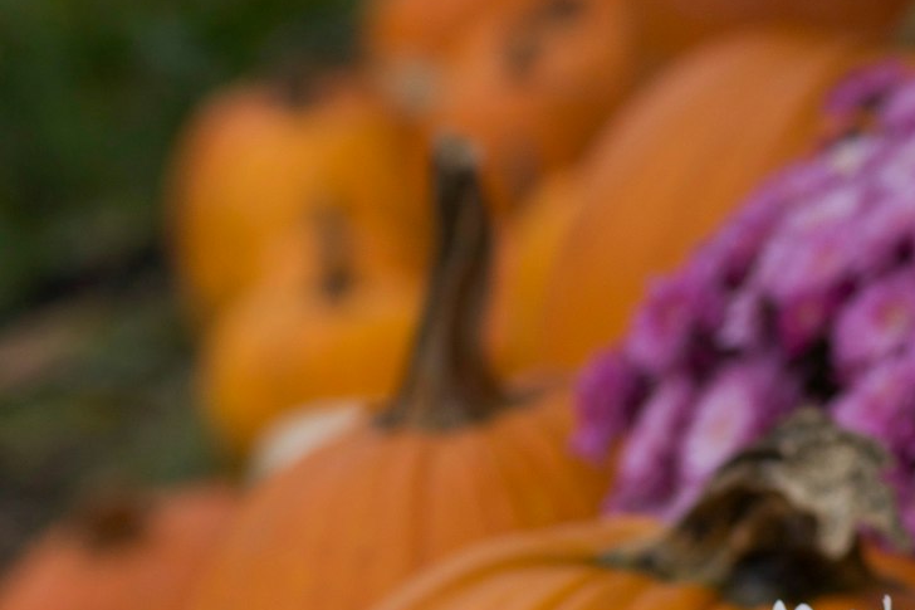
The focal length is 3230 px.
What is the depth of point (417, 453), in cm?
120.1
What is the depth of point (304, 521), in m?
1.195
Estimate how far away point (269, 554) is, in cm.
120.2
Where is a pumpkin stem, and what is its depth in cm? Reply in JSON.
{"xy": [781, 518], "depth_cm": 91.2}
